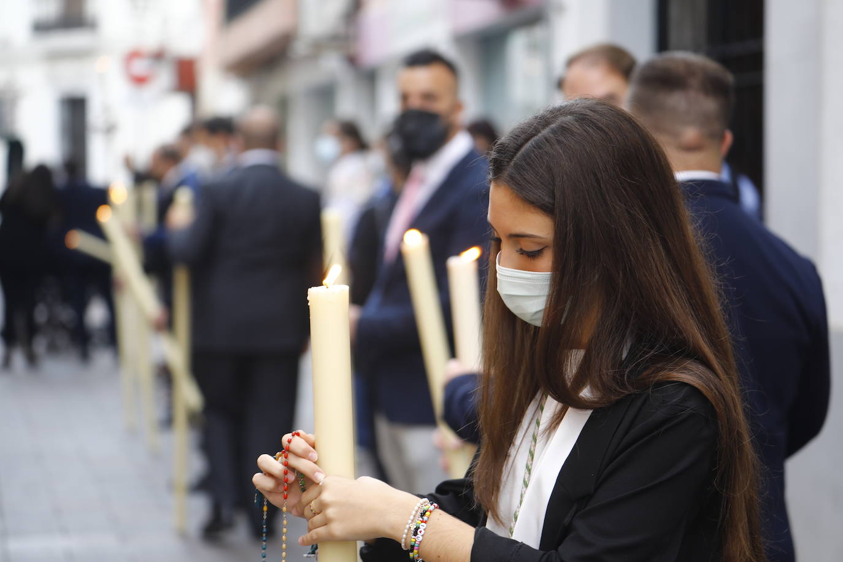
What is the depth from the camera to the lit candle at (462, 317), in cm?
468.7
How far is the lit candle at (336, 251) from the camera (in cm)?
748.8
